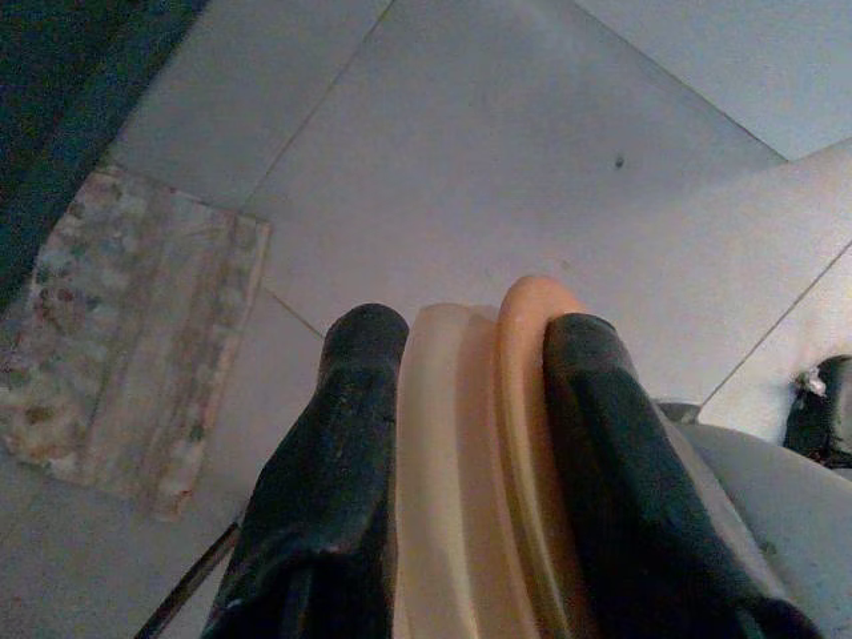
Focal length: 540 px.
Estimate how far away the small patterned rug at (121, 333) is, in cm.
73.6
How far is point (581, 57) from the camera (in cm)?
61.6
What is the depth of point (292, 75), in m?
0.673
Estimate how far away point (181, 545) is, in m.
0.732
